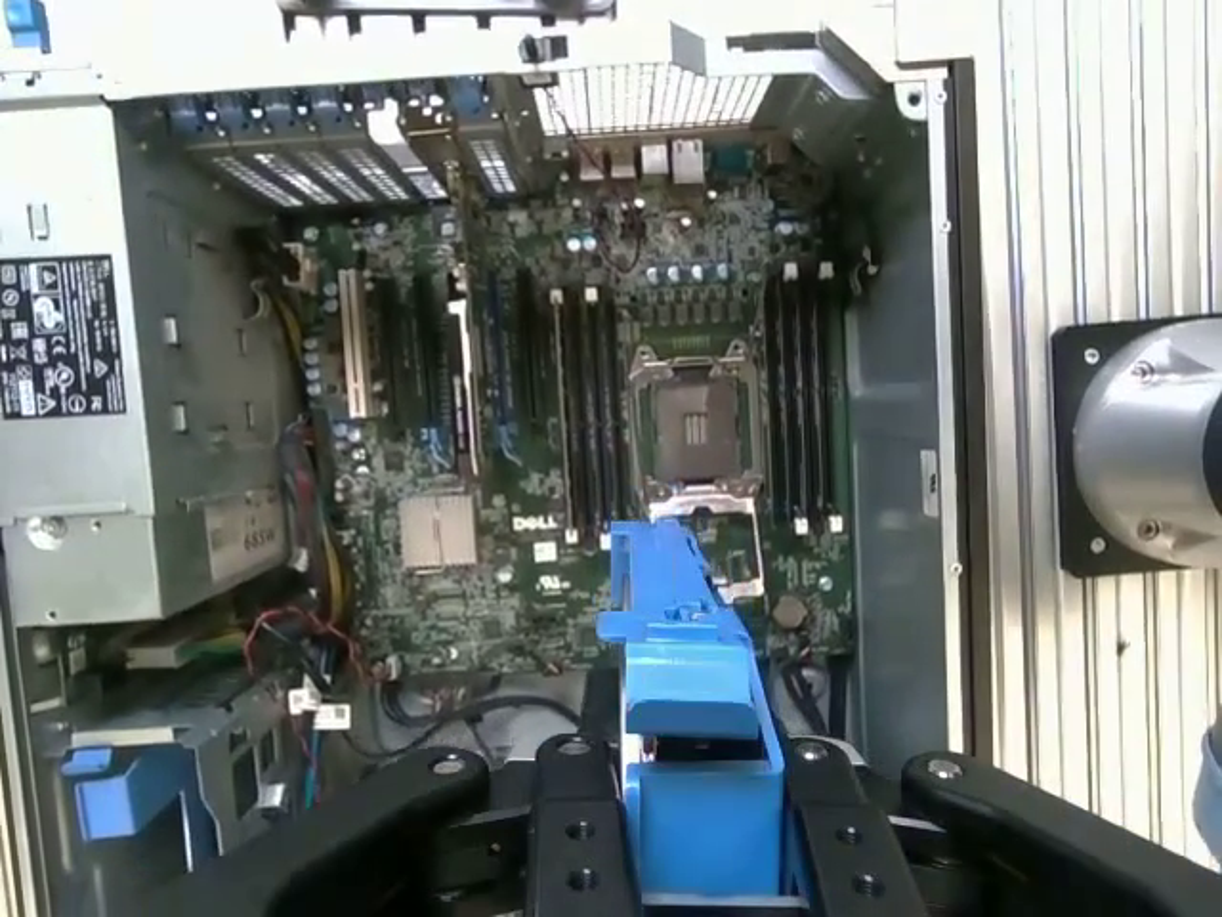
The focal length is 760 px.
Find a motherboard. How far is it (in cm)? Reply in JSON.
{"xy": [579, 358], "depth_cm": 45.2}
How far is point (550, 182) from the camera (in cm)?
44.6
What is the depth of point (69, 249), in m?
0.305
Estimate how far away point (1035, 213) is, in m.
0.474
